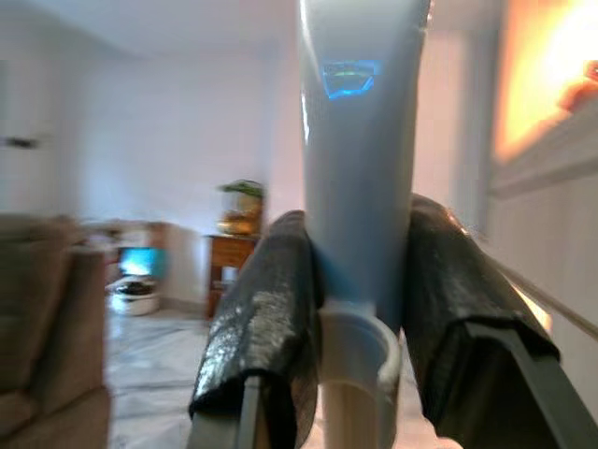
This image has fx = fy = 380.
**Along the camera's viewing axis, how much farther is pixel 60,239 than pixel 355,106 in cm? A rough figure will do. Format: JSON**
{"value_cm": 79}

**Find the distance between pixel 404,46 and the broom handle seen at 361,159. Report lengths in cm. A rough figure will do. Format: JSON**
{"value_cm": 2}

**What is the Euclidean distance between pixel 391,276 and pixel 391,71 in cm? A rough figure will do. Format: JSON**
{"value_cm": 4}

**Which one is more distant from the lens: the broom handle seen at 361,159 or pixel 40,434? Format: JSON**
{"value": "pixel 40,434"}

